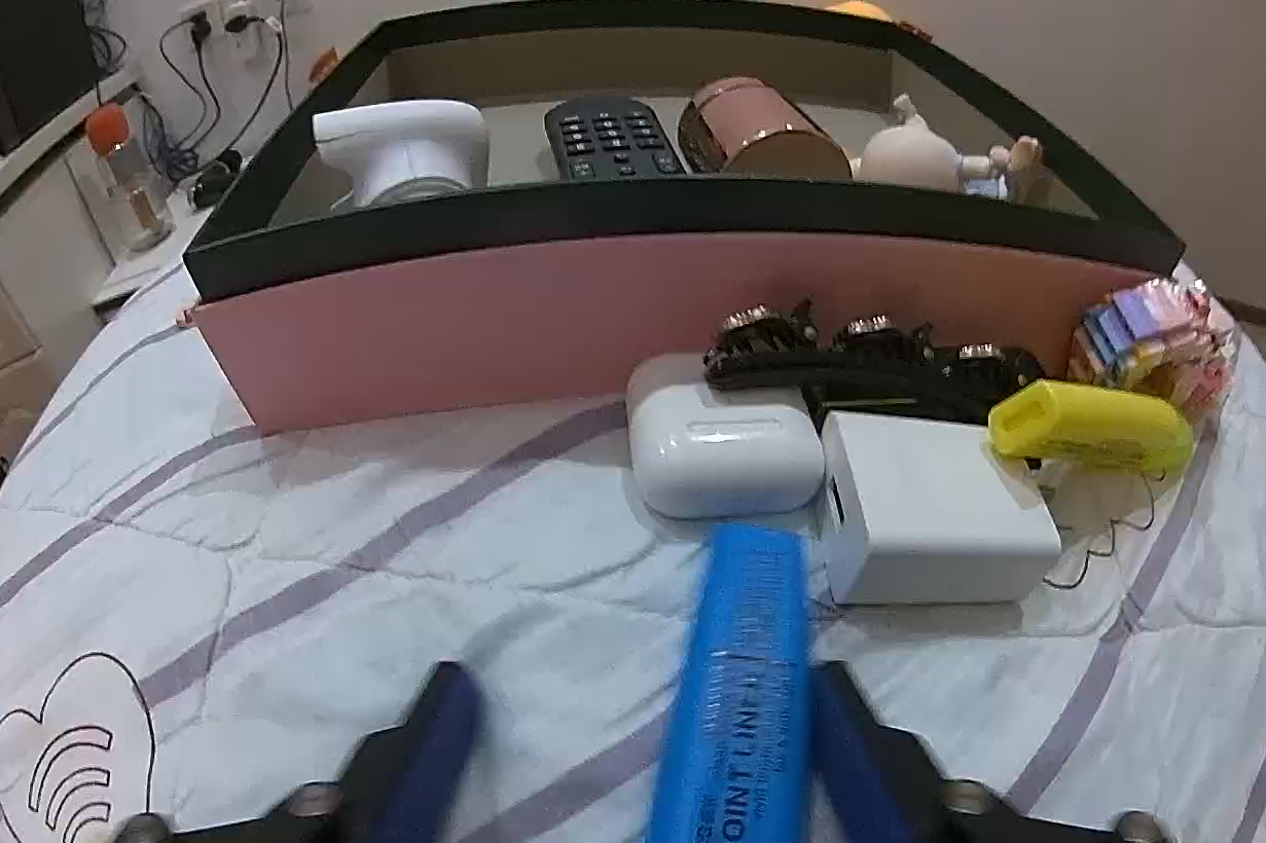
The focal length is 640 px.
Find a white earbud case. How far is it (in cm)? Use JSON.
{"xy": [722, 444], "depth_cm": 13.1}
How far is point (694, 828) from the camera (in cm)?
9.0
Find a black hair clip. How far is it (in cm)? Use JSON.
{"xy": [867, 358], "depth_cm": 13.4}
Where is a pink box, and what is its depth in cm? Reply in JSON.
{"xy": [608, 316], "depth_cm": 14.0}
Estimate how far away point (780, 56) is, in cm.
27.1
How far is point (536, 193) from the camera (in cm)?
11.5
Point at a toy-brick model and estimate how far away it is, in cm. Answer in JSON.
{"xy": [1154, 338], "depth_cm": 12.7}
